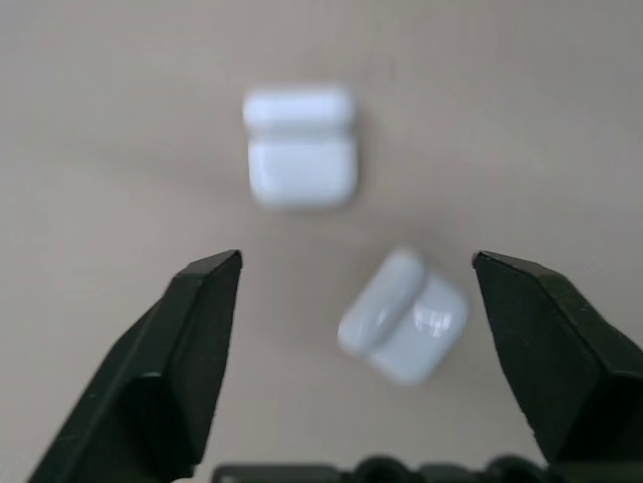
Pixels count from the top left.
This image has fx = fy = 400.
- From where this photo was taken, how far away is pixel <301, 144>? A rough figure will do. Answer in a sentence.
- In this image, the depth of pixel <301, 144> is roughly 16 centimetres.
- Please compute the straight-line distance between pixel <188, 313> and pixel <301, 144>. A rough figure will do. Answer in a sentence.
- Measured in 3D, the distance from pixel <188, 313> to pixel <301, 144> is 10 centimetres.
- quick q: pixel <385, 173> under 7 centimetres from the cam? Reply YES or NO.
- NO
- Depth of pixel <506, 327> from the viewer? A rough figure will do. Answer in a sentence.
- As far as I can tell, pixel <506, 327> is 9 centimetres from the camera.
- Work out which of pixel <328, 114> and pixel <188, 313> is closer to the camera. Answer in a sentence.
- Comparing how far pixel <328, 114> and pixel <188, 313> are from the camera, the nearer is pixel <188, 313>.
